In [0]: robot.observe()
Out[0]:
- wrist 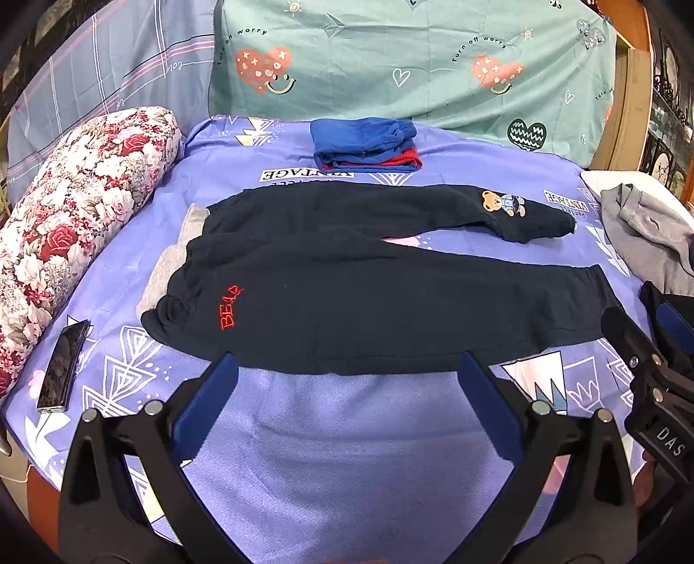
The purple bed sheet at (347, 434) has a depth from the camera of nineteen centimetres.
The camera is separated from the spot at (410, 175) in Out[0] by forty-six centimetres.
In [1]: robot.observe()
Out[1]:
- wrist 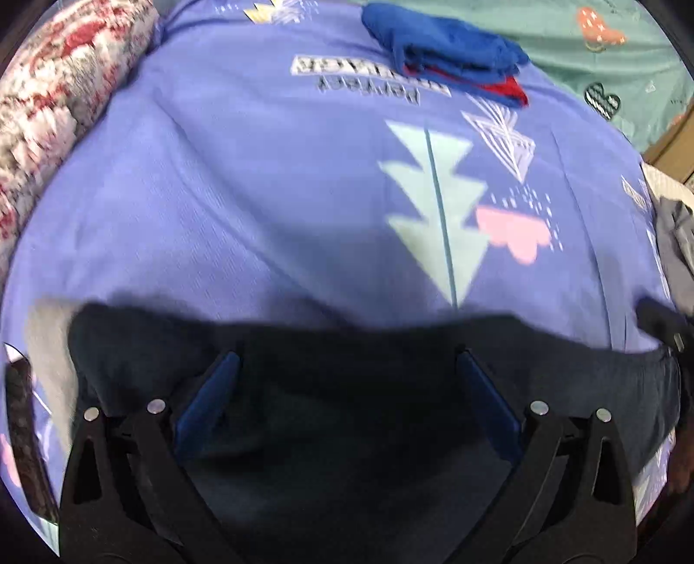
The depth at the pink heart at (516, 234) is nineteen centimetres.
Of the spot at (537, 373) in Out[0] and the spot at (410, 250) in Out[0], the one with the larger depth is the spot at (410, 250) in Out[0].
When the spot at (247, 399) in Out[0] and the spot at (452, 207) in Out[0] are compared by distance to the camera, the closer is the spot at (247, 399) in Out[0].
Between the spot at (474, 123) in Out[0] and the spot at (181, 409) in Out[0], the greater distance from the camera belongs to the spot at (474, 123) in Out[0].
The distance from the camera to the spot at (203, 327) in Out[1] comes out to thirteen centimetres.
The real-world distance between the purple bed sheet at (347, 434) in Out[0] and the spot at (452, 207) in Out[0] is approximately thirty-three centimetres.
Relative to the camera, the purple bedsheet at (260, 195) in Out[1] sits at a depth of seventeen centimetres.
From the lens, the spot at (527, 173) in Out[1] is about twenty-two centimetres away.
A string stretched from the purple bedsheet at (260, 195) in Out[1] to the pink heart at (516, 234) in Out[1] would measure twenty centimetres.
